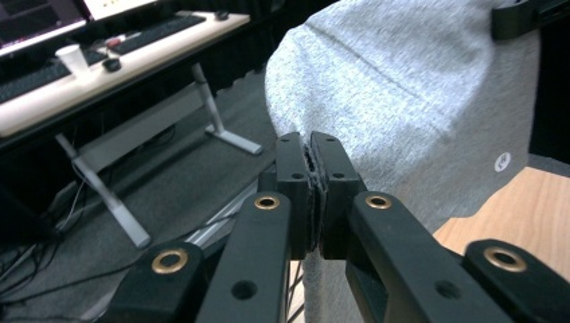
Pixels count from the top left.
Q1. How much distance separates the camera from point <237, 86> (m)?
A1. 2.50 meters, roughly.

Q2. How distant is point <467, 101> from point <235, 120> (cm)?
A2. It comes to 197 centimeters.

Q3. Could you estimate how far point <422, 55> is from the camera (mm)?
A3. Depth: 173 millimeters.

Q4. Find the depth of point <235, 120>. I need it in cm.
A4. Looks like 207 centimeters.

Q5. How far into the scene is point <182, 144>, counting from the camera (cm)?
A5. That's 195 centimeters.

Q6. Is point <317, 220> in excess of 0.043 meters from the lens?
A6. Yes.

